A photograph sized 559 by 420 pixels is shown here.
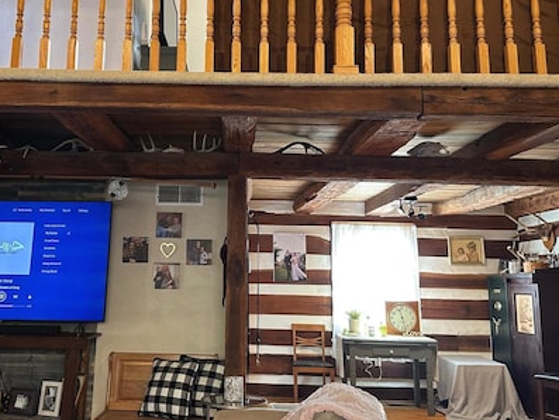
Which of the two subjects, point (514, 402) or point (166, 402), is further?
point (514, 402)

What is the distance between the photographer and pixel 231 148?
4.09 metres

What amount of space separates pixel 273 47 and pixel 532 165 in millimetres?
2095

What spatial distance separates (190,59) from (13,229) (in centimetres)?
303

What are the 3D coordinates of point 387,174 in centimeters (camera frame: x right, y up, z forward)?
(71, 24, 419)

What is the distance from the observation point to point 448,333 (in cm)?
781

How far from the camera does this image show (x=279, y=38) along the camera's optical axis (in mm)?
3257

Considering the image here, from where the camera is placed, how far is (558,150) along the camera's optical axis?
457 cm

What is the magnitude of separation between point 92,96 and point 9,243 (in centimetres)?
180

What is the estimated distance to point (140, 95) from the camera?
2.93 metres

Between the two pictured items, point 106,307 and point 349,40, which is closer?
point 349,40

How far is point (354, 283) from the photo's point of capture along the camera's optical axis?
775cm

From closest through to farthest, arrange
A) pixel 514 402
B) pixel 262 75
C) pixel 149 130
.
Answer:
pixel 262 75, pixel 149 130, pixel 514 402

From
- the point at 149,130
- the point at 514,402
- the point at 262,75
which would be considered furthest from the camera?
the point at 514,402

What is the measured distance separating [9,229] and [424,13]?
9.97 feet

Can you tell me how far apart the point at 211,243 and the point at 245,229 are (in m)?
0.50

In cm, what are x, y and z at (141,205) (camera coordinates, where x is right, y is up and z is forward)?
(-101, 4, 449)

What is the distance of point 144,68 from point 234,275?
1.69 m

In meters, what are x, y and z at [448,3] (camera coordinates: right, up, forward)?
(0.83, 1.01, 3.09)

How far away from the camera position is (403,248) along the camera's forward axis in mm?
7906

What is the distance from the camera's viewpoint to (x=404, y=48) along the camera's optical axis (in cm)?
323

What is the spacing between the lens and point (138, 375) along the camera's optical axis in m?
4.34

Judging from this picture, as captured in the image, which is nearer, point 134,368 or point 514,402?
point 134,368
